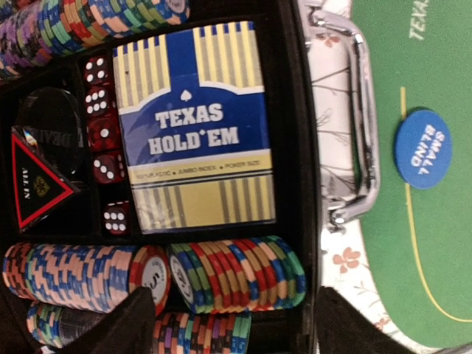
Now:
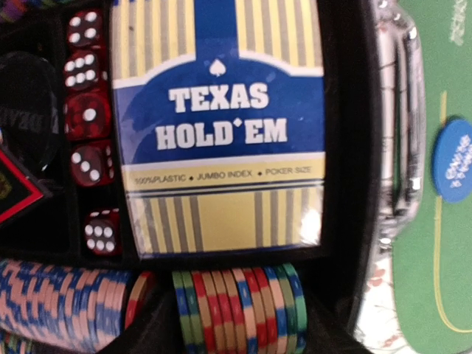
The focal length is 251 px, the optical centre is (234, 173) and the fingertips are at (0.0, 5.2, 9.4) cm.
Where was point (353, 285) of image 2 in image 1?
[303, 253]
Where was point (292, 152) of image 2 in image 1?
[243, 150]
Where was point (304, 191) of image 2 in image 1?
[256, 179]
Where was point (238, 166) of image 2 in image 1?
[205, 163]
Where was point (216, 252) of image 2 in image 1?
[196, 227]
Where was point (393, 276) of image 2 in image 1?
[368, 258]
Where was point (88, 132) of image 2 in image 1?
[105, 145]
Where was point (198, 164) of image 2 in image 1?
[178, 163]
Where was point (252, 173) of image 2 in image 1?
[216, 167]
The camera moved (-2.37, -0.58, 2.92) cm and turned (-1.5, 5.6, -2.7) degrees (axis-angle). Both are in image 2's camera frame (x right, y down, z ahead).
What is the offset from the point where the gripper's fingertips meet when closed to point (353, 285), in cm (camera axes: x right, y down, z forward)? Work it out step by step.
In image 1: (303, 253)
Lens distortion: too large to triangulate
Estimated depth: about 7.5 cm
Right of the camera: about 4.2 cm
Down from the camera: about 3.9 cm
From the fingertips = (right, down, depth) - fingertips = (4.2, 3.9, 7.5) - (0.0, 5.2, 9.4) = (4.2, -1.3, -1.9) cm
If I closed now, would that point be between the fingertips? no
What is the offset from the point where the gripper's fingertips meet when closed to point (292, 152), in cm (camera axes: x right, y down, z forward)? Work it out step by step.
In image 1: (243, 150)
Lens distortion: small
Corrected for the turn = (243, 150) rotated by (1.5, -5.6, 2.7) degrees = (220, 143)
Shift in x = 220 - 292 = -72 px
Pixels from centre = 220 - 234 = -14 px
Depth = (focal length * move right - pixels from centre * move ahead) / shift = (251 * (-2.37) - (-14) * 2.92) / (-72) = (-594.87 - (-40.88)) / (-72) = -553.99 / (-72) = 7.7 cm
Right of the camera = (x - centre x) * depth / focal length = (292 - 234) * 7.7 / 251 = 1.8 cm
Down from the camera = (y - centre y) * depth / focal length = (152 - 173) * 7.7 / 251 = -0.6 cm
From the fingertips = (right, down, depth) - fingertips = (1.8, -0.6, 7.7) - (0.0, 5.2, 9.4) = (1.8, -5.8, -1.7) cm
If I closed now, would that point be between the fingertips? no
